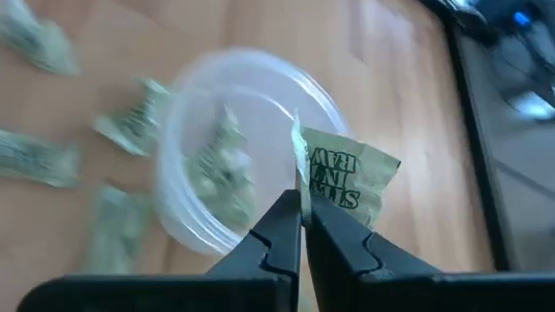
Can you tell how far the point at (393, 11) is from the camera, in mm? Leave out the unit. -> 471
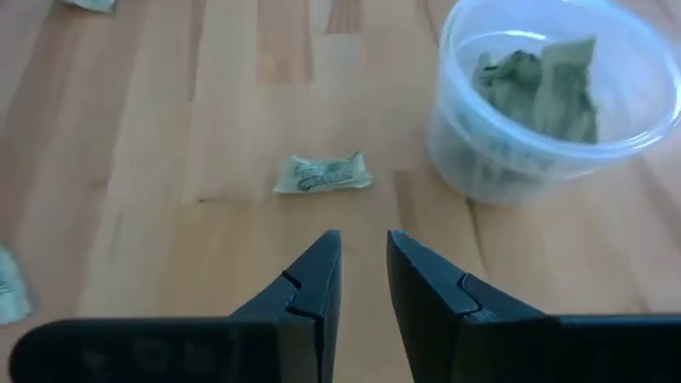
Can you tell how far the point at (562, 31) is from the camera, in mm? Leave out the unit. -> 186
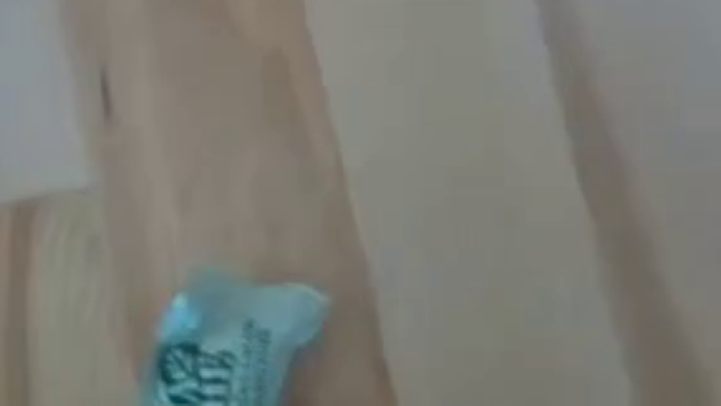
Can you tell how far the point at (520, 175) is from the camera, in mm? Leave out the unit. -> 155
